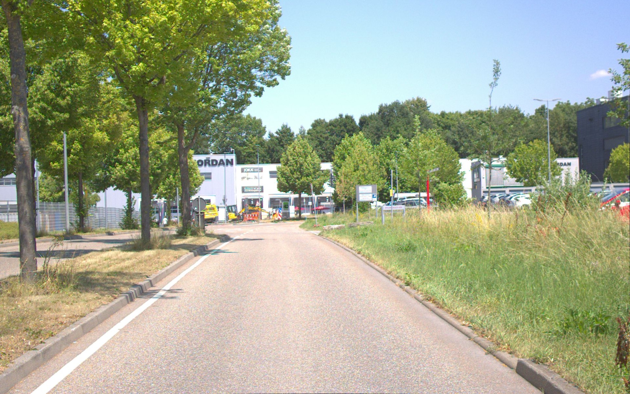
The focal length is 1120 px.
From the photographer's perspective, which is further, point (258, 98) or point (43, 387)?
point (258, 98)

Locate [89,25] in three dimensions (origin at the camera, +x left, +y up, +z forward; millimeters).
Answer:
(5297, 3949, 26610)

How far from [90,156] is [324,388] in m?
46.0

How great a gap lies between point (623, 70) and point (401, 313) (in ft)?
18.4

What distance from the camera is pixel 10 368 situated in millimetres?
8784

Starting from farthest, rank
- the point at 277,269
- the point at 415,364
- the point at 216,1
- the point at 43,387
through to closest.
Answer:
the point at 216,1 > the point at 277,269 > the point at 415,364 > the point at 43,387

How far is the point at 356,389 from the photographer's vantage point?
856 cm

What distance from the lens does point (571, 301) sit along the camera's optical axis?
38.8ft

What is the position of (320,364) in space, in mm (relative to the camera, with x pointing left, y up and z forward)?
(-66, -1482, 9786)

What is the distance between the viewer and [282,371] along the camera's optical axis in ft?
31.3

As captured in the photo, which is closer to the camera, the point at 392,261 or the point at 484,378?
the point at 484,378

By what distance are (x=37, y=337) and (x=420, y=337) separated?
3.87 m

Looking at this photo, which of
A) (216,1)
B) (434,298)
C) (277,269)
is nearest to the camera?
(434,298)

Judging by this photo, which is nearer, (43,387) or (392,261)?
(43,387)

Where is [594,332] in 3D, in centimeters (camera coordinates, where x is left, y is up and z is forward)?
(-245, -121, 980)

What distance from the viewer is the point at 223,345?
11106 millimetres

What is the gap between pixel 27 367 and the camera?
29.9 feet

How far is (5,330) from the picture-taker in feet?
37.2

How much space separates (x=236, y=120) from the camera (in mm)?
40449

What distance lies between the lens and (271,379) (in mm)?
9039

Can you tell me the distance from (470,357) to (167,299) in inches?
273

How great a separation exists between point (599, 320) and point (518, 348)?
760 mm

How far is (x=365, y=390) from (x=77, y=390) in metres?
2.21
